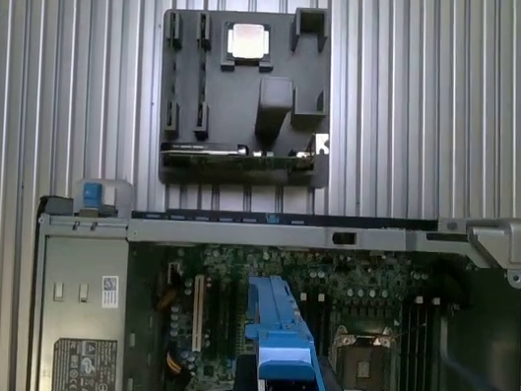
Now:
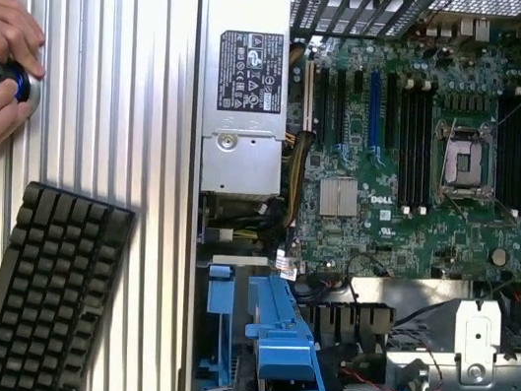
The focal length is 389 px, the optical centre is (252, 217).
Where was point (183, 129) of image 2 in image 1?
hidden
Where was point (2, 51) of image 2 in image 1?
out of view
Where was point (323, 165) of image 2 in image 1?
[217, 376]
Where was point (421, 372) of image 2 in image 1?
out of view
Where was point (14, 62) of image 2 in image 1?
out of view
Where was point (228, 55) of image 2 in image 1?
[62, 364]
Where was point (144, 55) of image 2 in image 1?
hidden
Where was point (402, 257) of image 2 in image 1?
out of view
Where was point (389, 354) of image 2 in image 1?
out of view
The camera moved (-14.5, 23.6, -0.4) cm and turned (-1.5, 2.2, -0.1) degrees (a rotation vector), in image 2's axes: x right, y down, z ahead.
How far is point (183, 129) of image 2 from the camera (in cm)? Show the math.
In image 1: hidden, so can't triangulate
Depth by eye ≈ 47.4 cm
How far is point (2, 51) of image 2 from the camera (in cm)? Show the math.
In image 1: out of view, so can't triangulate
Depth by eye ≈ 40.9 cm
